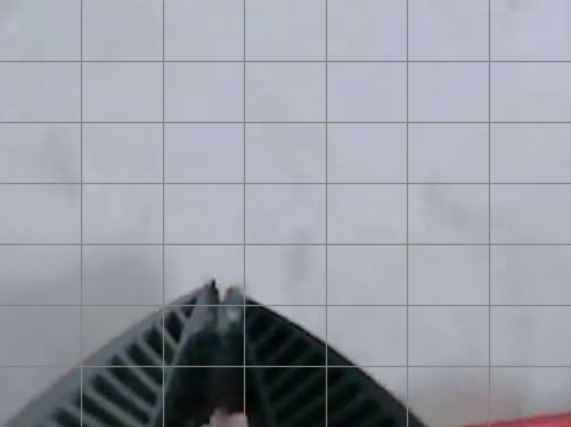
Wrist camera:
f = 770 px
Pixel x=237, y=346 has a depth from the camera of 115 millimetres.
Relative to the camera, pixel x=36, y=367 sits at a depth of 119 millimetres.
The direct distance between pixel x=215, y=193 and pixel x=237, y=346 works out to 26 millimetres.
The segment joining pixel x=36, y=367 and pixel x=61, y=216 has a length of 23 millimetres.
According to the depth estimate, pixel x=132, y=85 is 124 millimetres from the camera.
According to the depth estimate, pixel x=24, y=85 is 121 millimetres from the camera.
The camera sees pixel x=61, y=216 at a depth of 121 millimetres.
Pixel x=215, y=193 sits 126 millimetres from the camera.
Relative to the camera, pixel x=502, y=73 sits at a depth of 135 millimetres.
